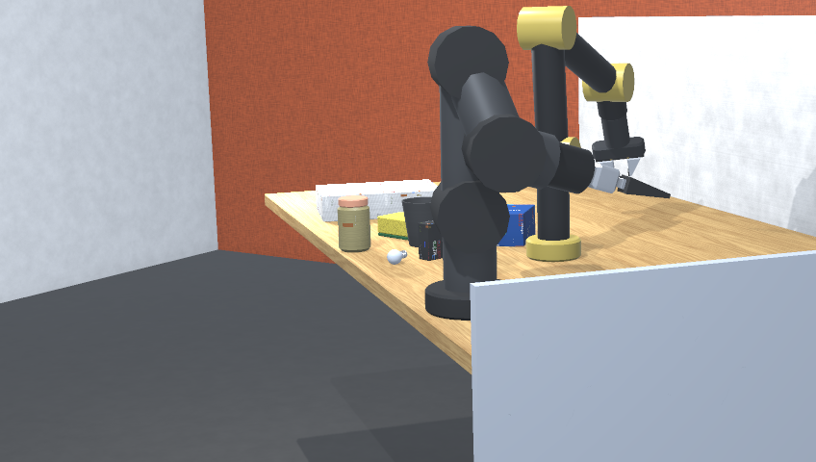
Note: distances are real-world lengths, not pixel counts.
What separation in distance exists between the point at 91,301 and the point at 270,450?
208.7cm

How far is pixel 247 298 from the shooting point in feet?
16.806

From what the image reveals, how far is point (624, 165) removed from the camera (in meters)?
3.053

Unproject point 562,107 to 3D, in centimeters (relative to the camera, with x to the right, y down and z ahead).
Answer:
(26.8, -21.4, 211.9)

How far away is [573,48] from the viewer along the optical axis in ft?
7.048

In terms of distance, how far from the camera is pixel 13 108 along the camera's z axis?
515.8cm

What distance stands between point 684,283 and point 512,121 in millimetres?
313

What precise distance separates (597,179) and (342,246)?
0.691m

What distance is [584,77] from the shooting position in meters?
2.267

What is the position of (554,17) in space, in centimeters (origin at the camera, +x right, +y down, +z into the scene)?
(24.7, -35.9, 206.0)

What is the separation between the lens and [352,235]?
2.278m

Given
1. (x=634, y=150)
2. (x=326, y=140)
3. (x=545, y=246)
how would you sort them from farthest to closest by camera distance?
(x=326, y=140), (x=634, y=150), (x=545, y=246)

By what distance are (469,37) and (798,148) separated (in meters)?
0.924

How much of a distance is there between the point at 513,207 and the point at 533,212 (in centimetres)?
4.4

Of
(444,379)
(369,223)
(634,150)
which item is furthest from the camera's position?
(444,379)

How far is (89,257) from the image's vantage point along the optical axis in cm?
554.9

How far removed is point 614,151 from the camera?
8.083ft

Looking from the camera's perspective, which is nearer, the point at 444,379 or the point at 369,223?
the point at 369,223

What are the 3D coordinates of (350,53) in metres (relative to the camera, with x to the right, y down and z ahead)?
(-0.259, -0.802, 5.528)

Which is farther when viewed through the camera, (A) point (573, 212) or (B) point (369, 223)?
(A) point (573, 212)

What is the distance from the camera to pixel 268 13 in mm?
5772

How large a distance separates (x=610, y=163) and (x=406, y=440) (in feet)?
3.989
